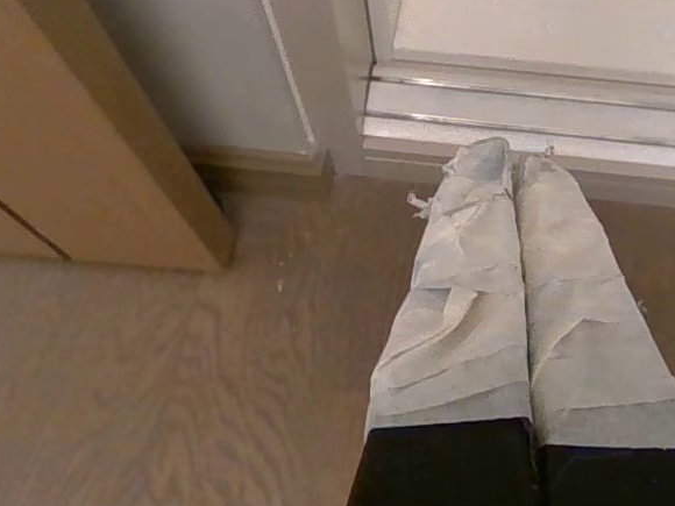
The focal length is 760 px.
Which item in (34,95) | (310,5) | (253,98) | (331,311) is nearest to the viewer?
(34,95)

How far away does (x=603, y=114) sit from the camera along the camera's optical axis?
73.5 centimetres

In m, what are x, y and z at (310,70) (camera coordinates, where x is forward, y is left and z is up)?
(0.643, 0.021, 0.156)

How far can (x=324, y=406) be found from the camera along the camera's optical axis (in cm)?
73.6

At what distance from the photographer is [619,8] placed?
770 mm

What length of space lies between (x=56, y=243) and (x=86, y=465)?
210mm

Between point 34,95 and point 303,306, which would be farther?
point 303,306

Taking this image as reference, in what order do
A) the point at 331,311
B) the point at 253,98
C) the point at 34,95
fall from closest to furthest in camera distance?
1. the point at 34,95
2. the point at 253,98
3. the point at 331,311

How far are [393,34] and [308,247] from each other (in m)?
0.240

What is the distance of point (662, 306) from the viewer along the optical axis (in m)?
0.726

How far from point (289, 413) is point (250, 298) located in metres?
0.124

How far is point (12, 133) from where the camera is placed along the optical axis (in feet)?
1.797

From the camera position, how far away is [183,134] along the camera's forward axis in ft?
2.476

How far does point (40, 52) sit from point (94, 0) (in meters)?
0.151

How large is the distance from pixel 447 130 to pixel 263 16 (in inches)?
9.89

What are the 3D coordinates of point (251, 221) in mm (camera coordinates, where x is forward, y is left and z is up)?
(817, 87, 34)

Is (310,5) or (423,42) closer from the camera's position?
(310,5)

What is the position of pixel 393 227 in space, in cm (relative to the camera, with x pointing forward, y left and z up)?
(79.5, -6.2, 2.7)

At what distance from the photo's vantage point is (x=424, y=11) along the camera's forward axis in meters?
0.801

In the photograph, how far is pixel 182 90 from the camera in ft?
2.241

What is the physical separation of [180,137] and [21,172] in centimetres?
18.5

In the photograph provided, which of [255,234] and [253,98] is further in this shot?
[255,234]

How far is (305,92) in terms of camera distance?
2.217 ft
